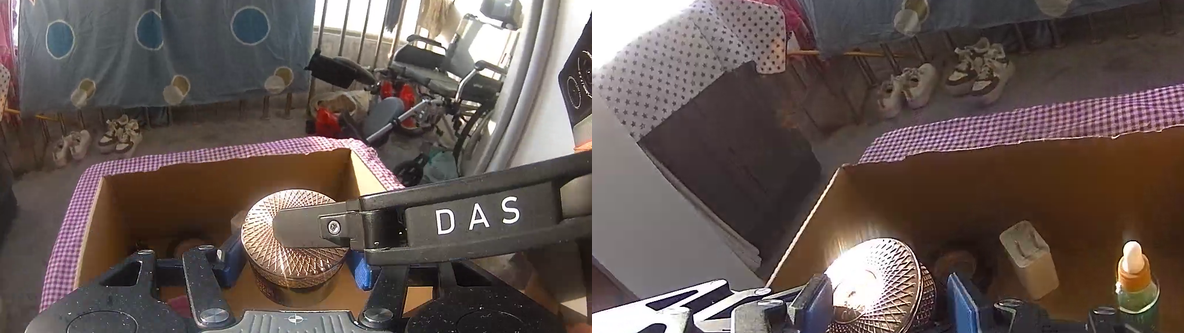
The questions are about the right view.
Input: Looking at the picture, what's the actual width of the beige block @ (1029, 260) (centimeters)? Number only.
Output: 2.8
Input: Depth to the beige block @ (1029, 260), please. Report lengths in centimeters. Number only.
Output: 28.4
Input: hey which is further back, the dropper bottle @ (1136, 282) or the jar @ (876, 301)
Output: dropper bottle
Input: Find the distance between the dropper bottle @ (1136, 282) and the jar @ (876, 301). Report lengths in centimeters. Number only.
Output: 15.8
